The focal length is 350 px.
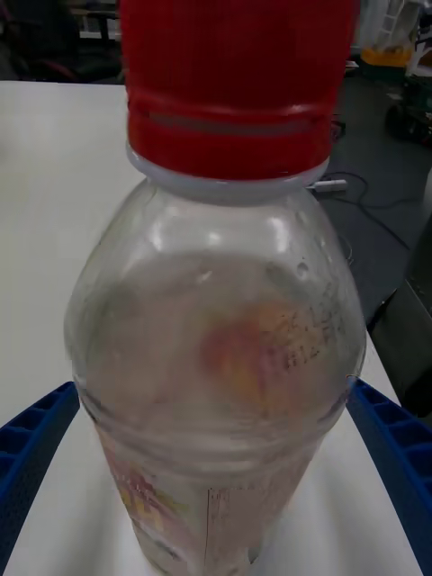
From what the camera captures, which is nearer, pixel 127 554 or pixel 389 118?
pixel 127 554

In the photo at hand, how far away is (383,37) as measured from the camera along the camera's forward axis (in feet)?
13.617

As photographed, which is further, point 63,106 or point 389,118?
point 389,118

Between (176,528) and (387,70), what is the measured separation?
17.958 feet

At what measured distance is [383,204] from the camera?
85.87 inches

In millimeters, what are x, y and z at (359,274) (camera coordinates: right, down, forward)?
(689, -72, 1679)

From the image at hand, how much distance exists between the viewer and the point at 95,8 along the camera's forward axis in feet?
8.526

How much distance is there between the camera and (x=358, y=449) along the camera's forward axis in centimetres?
21.4

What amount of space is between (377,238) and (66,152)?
1782 mm

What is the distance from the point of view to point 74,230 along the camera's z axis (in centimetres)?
37.0

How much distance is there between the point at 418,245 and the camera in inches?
15.07

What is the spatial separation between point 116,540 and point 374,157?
3073 mm

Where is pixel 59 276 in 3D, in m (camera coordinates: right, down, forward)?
(-0.139, -0.012, 0.316)

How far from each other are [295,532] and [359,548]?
3.2 cm

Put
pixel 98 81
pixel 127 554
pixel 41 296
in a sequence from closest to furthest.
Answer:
1. pixel 127 554
2. pixel 41 296
3. pixel 98 81

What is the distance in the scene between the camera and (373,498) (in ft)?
0.636

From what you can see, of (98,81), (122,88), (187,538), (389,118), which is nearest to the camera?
(187,538)

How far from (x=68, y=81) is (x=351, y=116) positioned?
256.8cm

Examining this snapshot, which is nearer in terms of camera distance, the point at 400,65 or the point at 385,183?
the point at 385,183

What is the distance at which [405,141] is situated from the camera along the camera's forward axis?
9.777 ft

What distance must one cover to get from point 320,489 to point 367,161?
9.459ft

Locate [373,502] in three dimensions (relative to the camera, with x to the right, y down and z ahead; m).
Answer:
(0.087, 0.117, 0.192)

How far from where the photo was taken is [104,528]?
178mm
